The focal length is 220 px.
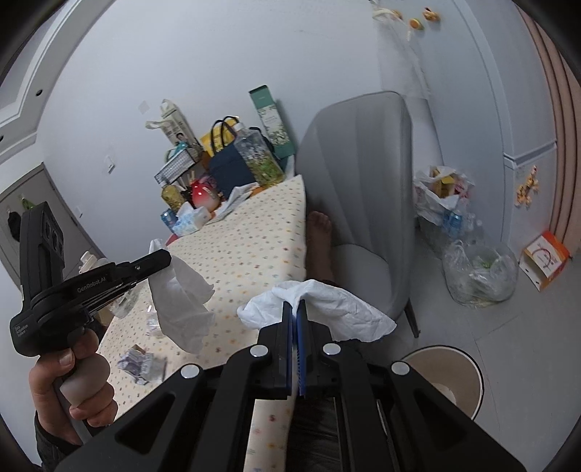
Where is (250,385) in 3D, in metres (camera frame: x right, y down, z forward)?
(-0.013, 0.044, 0.062)

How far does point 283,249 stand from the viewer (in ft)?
1.237

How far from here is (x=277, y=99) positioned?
85.5 cm

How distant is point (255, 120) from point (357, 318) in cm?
104.4

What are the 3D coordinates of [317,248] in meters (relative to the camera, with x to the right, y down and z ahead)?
(0.077, -0.003, 0.650)

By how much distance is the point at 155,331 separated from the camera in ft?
1.116

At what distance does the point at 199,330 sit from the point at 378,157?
1.573ft

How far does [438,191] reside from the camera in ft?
2.876

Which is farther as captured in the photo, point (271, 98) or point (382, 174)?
point (271, 98)

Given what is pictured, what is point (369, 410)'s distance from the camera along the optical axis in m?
0.048

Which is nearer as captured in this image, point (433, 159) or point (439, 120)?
point (439, 120)

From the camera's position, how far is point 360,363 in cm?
6.8

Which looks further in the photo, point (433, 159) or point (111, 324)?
point (433, 159)

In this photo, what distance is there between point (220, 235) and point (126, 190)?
1.133 m

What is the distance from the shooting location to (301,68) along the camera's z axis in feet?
2.483

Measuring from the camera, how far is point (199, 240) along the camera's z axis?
0.642 meters

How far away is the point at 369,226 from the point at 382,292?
0.674 ft

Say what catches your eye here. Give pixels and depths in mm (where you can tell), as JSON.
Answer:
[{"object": "orange box", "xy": [545, 257]}, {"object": "round bin", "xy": [446, 378], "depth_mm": 408}, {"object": "tissue", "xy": [181, 301], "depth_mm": 197}]
